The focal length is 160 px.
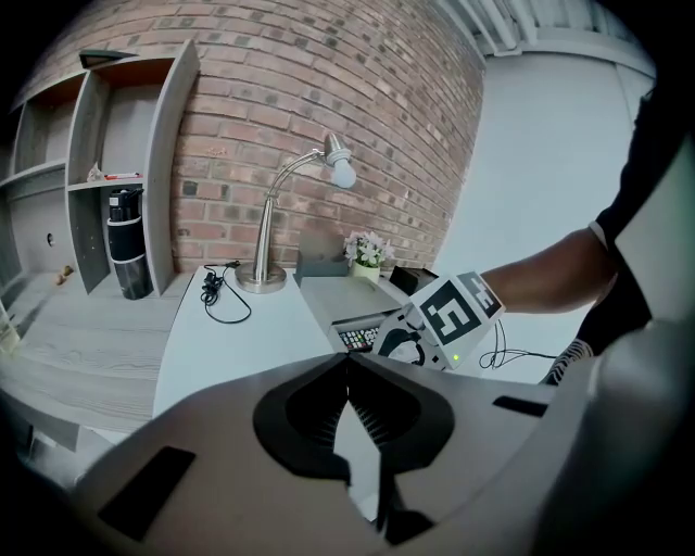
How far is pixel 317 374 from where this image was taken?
7.2cm

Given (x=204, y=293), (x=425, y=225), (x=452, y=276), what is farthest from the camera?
(x=425, y=225)

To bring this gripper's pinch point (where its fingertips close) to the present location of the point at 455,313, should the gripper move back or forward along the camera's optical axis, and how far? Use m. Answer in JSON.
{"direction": "forward", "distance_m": 0.029}

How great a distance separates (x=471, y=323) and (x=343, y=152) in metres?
0.378

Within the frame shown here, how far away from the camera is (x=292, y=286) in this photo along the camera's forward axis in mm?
486

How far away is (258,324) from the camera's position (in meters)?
0.312

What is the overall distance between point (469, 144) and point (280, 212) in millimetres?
1241

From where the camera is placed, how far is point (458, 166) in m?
0.785

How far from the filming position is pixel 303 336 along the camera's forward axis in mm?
322

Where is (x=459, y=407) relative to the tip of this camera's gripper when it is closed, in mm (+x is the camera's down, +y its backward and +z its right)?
(-8, 70, 31)

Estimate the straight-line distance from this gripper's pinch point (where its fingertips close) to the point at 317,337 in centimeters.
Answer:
24.3

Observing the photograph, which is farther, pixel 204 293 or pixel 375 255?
pixel 375 255

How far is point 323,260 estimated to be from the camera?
0.500 meters

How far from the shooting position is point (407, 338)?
0.247 metres

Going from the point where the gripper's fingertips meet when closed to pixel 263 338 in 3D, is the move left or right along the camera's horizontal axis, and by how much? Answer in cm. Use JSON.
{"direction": "left", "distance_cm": 16.3}

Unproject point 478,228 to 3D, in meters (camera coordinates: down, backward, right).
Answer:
(-0.298, -0.852, 0.848)

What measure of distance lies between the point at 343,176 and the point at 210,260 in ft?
1.533

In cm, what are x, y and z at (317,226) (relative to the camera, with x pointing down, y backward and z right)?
(-17.5, -56.8, -9.7)

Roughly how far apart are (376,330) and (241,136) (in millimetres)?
619

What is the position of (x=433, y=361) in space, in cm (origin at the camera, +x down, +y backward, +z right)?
(11.2, -18.4, 11.6)

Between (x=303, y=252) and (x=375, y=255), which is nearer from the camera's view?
(x=303, y=252)

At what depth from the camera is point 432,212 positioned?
33.34 inches

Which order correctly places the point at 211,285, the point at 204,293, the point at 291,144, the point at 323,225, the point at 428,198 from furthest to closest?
the point at 428,198 > the point at 323,225 > the point at 291,144 > the point at 211,285 > the point at 204,293

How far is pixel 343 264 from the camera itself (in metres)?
0.533

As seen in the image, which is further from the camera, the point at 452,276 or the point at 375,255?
the point at 375,255

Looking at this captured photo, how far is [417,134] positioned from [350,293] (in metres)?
0.757

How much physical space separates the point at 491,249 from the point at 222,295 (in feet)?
4.220
